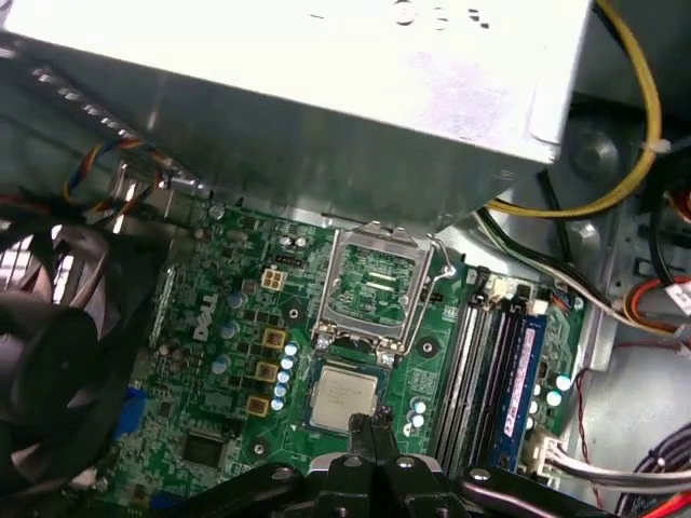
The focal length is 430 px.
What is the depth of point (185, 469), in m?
0.229
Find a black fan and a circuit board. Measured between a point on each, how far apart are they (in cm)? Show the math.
Black fan: at (68, 353), depth ≈ 13.7 cm
Circuit board: at (243, 393), depth ≈ 23.1 cm
Gap across the image ≈ 5.4 cm
Depth gap = 23.1 - 13.7 = 9.4 cm
Distance = √(gap across the image² + depth gap²) = √(5.4² + 9.4²) = 10.8 cm
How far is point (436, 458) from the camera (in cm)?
22.8
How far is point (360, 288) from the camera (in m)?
0.235
